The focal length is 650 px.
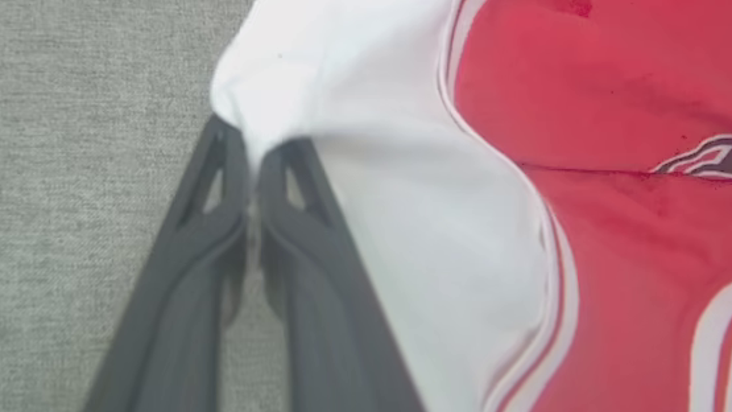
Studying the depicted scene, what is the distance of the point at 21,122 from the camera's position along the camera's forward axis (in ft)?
0.616

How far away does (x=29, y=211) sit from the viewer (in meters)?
0.182

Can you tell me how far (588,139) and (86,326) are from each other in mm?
185

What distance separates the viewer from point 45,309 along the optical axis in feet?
0.585

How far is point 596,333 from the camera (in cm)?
24.0

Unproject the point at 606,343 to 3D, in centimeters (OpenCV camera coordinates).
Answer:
(8.0, 4.5, 24.1)

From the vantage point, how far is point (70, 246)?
18.4 centimetres

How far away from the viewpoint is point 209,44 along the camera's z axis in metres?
0.218

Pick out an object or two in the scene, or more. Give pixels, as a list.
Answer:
- sleeve (360, 46)

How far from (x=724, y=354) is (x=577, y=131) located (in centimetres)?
9.1

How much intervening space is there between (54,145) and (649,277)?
0.210 metres

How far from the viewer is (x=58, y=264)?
18.2cm

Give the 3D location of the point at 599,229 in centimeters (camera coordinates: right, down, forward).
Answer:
(8.3, 0.7, 25.1)

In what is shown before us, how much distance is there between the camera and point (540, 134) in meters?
0.244
